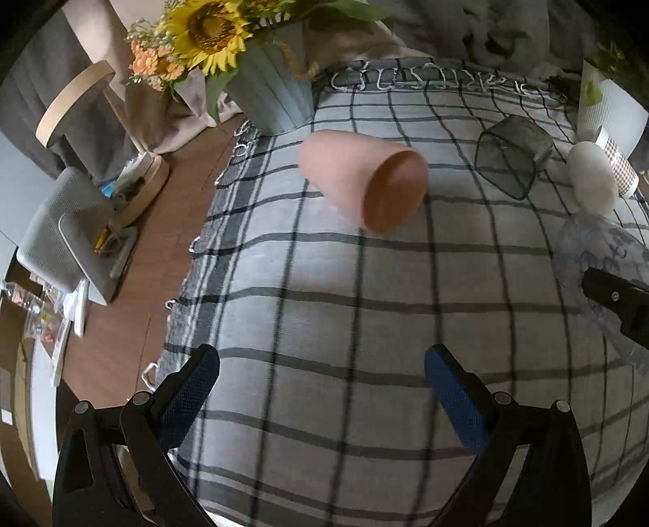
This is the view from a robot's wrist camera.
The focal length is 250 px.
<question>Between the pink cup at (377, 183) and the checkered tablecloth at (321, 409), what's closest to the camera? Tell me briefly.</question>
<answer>That would be the checkered tablecloth.</answer>
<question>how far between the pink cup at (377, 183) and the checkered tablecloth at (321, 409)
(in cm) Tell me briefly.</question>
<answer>They're about 19.4cm apart.</answer>
